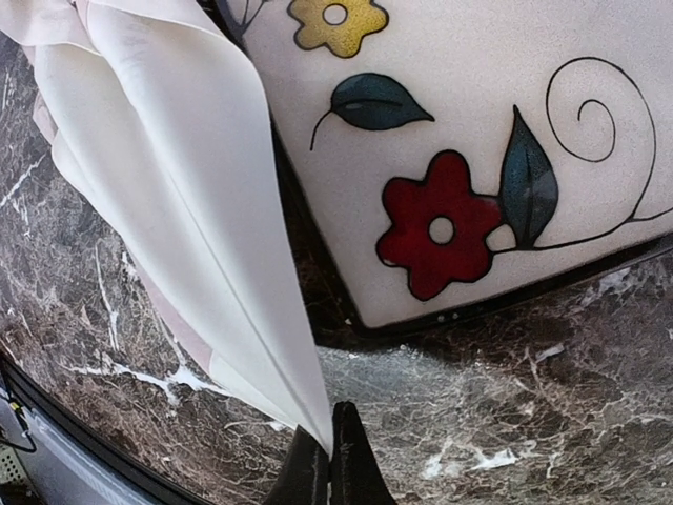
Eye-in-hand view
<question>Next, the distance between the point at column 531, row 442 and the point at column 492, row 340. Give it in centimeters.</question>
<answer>5 centimeters</answer>
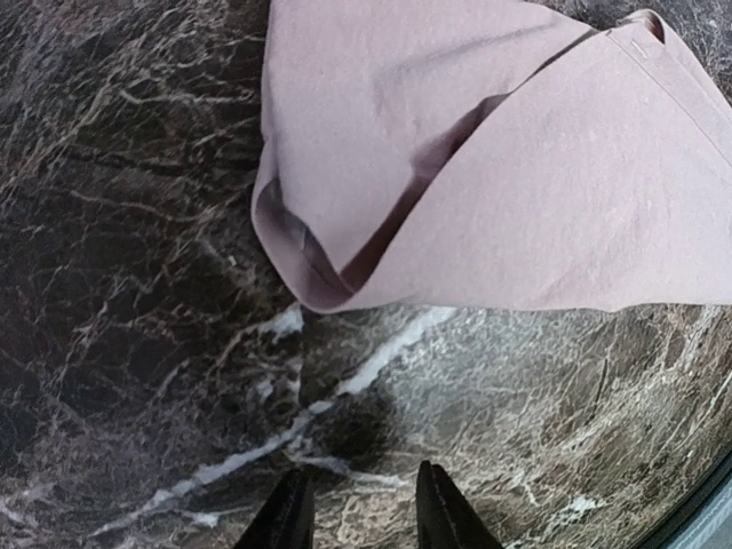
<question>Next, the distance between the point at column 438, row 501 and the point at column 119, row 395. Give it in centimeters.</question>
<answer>9 centimeters</answer>
